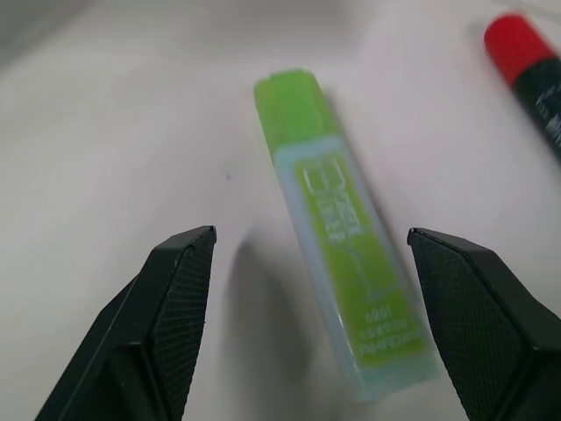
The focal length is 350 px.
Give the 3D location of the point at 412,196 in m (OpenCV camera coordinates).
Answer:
(0.047, -0.005, 0.119)

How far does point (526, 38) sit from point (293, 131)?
111 mm

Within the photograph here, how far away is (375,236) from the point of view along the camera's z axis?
10.3cm

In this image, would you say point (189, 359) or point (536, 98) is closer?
point (189, 359)

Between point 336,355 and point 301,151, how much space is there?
0.213 feet

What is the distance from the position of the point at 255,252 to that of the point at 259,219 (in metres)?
0.011

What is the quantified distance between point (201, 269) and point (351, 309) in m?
0.042

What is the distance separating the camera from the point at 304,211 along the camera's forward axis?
109 mm

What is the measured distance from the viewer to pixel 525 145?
13.4cm

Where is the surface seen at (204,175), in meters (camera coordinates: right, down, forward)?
(-0.026, -0.013, 0.127)

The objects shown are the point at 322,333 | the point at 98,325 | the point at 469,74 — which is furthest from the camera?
the point at 469,74

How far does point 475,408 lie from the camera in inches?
2.72

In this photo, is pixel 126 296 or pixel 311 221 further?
pixel 311 221

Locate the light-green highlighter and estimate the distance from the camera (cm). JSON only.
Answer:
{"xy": [337, 227], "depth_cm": 10.5}

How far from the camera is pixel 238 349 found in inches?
4.04

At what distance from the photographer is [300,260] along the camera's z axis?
0.114 meters

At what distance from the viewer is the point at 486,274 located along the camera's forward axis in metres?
0.067

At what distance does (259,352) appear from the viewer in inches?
4.04
